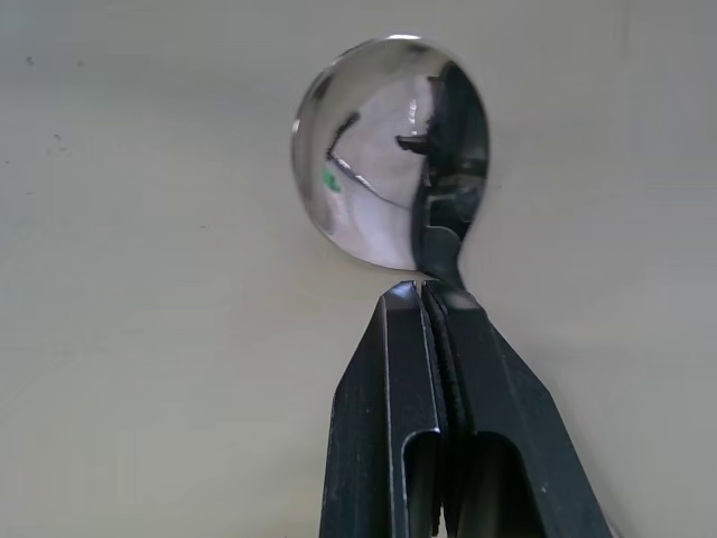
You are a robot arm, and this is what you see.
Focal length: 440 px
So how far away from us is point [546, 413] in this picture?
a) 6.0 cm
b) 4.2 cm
a
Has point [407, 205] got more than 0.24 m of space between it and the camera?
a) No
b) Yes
a
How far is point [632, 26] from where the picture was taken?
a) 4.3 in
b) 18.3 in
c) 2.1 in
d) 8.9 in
a
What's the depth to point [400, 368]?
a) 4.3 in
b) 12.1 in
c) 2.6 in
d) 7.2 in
c
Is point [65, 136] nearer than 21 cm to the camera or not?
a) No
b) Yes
b
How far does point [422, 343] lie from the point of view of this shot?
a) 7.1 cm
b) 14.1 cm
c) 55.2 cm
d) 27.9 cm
a
